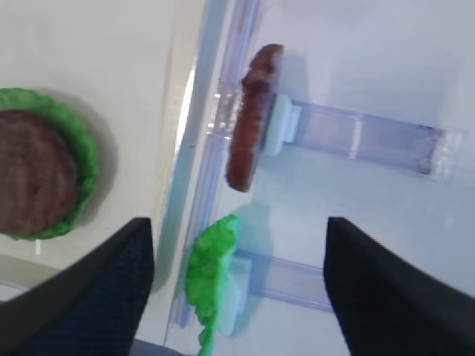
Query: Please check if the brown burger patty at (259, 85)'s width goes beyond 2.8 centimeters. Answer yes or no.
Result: No
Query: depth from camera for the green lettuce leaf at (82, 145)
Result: In camera coordinates, the green lettuce leaf at (82, 145) has a depth of 27.3 centimeters.
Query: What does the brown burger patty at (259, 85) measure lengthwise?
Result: Physically, the brown burger patty at (259, 85) is about 8.3 centimeters in length.
